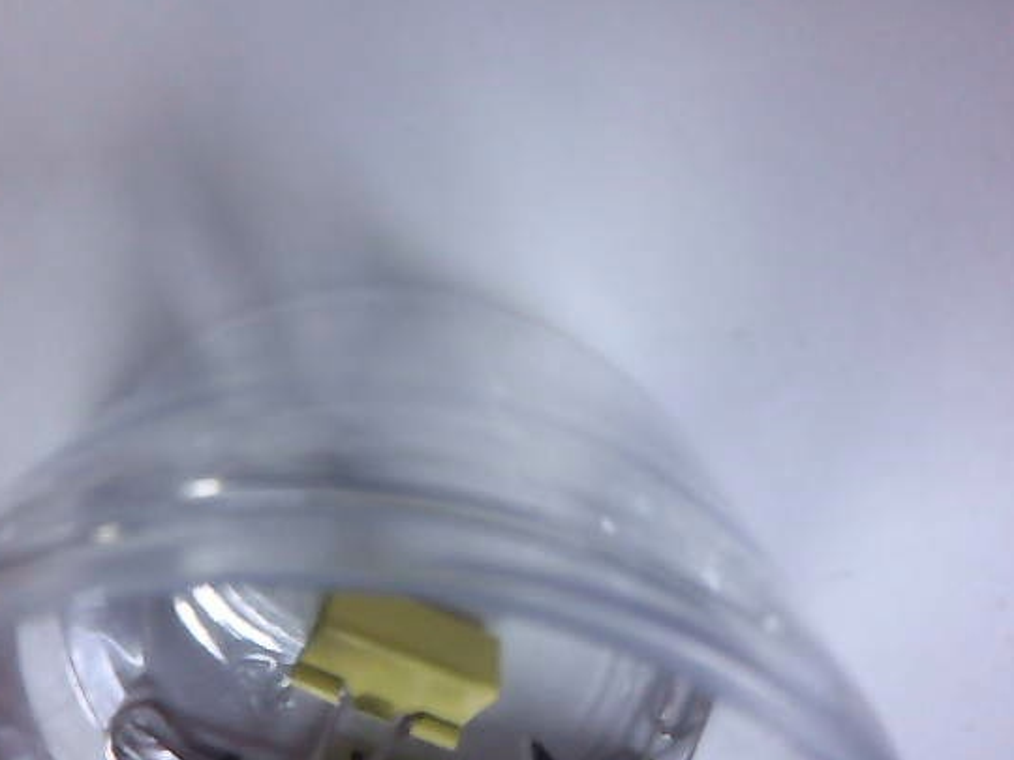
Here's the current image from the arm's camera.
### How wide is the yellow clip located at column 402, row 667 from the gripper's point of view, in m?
0.017 m.

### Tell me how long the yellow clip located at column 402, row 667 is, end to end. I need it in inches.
1.0 in.

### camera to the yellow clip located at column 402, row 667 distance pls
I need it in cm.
11.2 cm.

